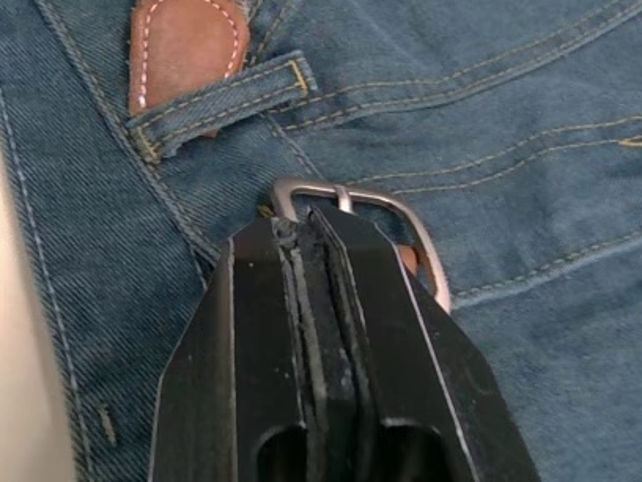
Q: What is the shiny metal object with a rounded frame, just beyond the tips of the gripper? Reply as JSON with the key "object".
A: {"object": "belt buckle"}
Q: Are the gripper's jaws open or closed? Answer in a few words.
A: Closed or nearly closed
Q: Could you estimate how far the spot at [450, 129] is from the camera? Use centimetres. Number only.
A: 18.3
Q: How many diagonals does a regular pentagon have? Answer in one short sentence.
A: A regular pentagon has five diagonals.
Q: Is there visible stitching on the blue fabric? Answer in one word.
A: Yes
